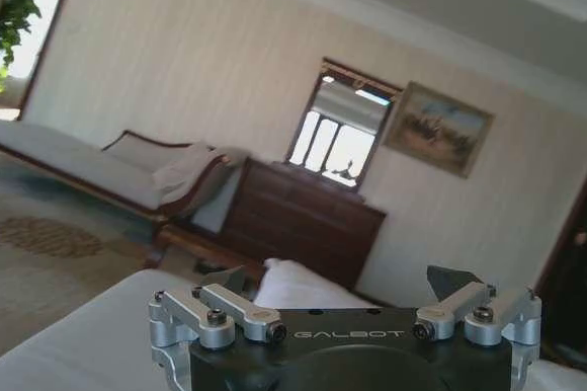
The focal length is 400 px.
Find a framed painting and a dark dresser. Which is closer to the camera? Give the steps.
Framed painting: at (440, 131), depth ≈ 345.2 cm
Dark dresser: at (287, 215), depth ≈ 307.3 cm
Comparison: 307.3 < 345.2
Closer: dark dresser
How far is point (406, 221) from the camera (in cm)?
351.6
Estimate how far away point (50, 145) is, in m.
2.897
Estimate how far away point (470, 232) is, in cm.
350.4
